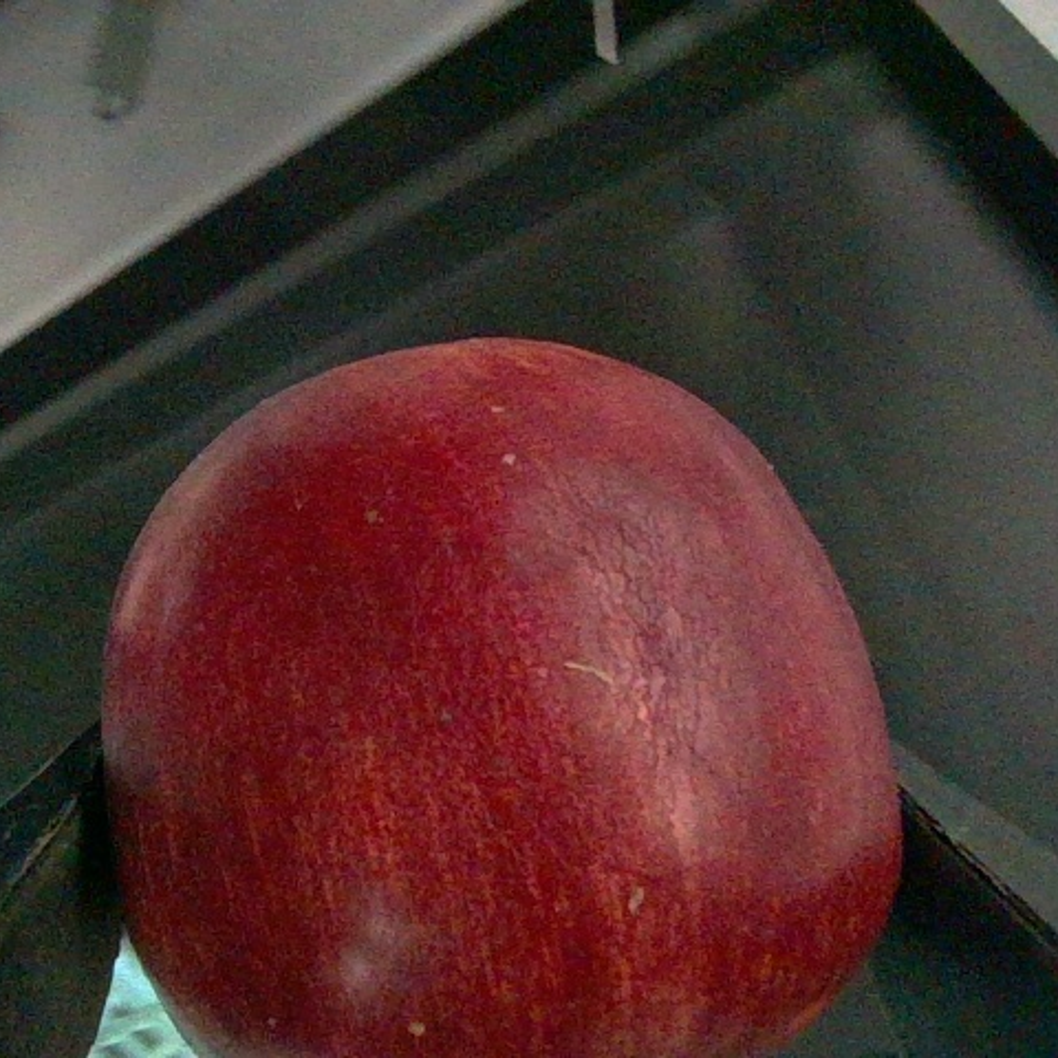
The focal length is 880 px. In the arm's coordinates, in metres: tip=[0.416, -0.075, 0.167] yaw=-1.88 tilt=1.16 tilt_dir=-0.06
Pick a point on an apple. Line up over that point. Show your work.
Apple: at (499, 686)
Going straight down, the gripper lands at: (479, 736)
Error right in the picture ≈ 0.018 m
Error up in the picture ≈ -0.011 m, ignoring height (the point only appears above the landing spot because of the viewpoint)
Picture right, in the arm's axes = (cos(yaw), sin(yaw)) = (cos(-1.88), sin(-1.88)) = (-0.304, -0.953)
Picture up, in the arm's axes = (-sin(yaw), cos(yaw)) = (0.953, -0.304)
Move = error right × picture right + error up × picture up = 0.018 × (-0.304, -0.953) + (-0.011) × (0.953, -0.304) = (-0.016, -0.014) m
Target = tip + move = (0.416, -0.075) + (-0.016, -0.014) = (0.400, -0.089) m
Distance to move = √((-0.016)² + (-0.014)²) = 0.021 m
Lined up before the move (within 0.02 m)? 0.021 ≥ 0.02, so no
